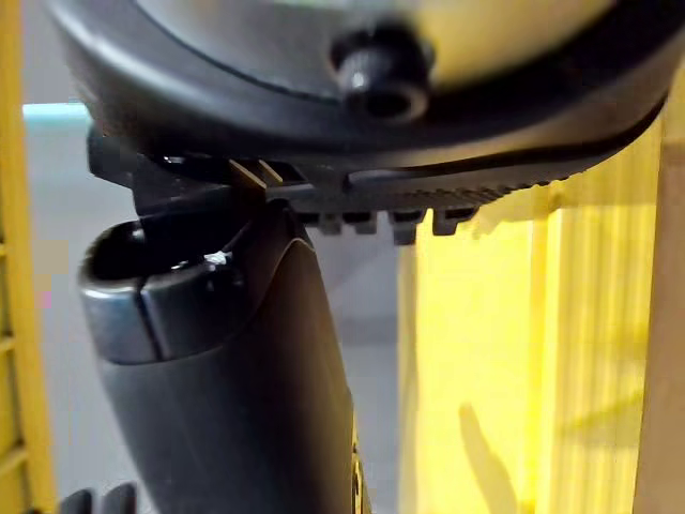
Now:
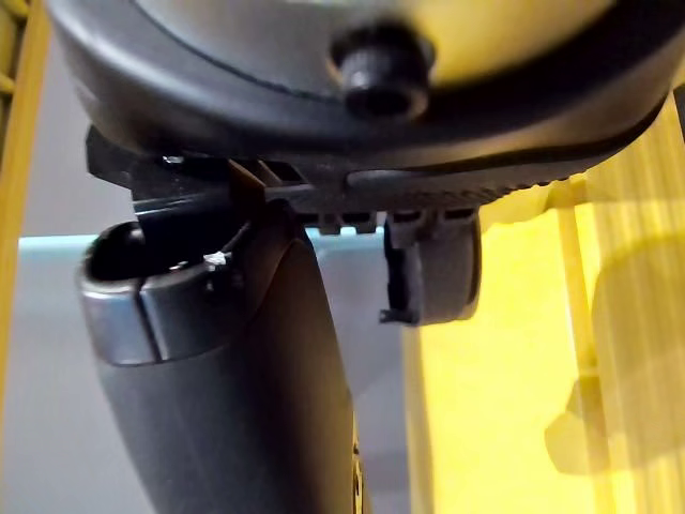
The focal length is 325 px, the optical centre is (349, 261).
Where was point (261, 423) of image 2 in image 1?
on the gripper
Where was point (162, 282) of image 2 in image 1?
on the gripper
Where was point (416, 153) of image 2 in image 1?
on the gripper
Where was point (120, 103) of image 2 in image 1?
on the gripper
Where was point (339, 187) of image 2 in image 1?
on the gripper
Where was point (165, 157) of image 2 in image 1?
on the gripper
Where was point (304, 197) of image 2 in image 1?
on the gripper
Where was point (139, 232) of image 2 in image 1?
on the gripper
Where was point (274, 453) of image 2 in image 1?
on the gripper
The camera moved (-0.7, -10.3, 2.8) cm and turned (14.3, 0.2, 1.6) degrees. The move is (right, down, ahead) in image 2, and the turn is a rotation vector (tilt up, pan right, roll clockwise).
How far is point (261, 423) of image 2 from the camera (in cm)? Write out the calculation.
Same point in image 1: it moves with the camera, so can't triangulate
Estimated depth ≈ 5.7 cm
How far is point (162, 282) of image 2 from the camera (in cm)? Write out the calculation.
Same point in image 1: it moves with the camera, so can't triangulate
Estimated depth ≈ 4.7 cm
